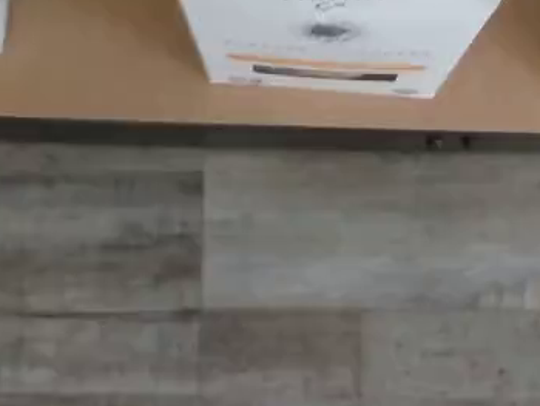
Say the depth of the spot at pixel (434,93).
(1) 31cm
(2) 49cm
2
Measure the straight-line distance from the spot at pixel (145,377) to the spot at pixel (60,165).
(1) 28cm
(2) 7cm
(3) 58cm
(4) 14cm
4
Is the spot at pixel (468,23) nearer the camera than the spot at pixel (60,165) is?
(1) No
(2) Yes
2
